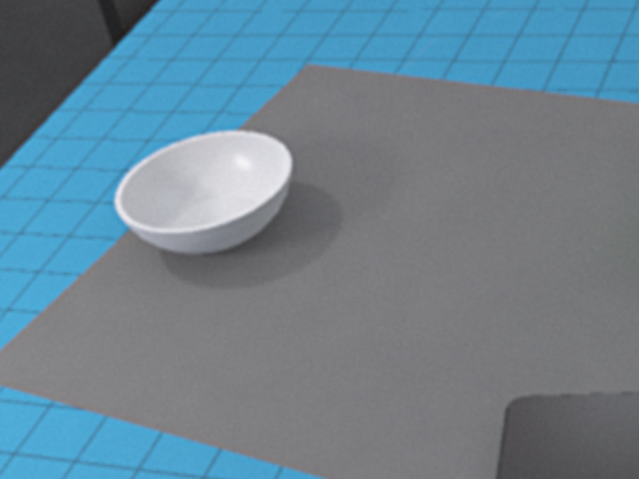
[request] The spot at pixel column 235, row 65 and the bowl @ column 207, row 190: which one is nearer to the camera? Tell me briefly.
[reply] The bowl @ column 207, row 190 is in front.
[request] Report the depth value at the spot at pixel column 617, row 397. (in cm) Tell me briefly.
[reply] Maybe 67.7 centimetres.
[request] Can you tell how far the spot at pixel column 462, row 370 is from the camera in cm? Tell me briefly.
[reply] The depth is 73.0 centimetres.
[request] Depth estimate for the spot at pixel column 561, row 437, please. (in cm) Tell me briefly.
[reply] Roughly 66.2 centimetres from the viewpoint.
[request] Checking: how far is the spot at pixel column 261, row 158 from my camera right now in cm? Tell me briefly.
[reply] I'd estimate 90.5 centimetres.
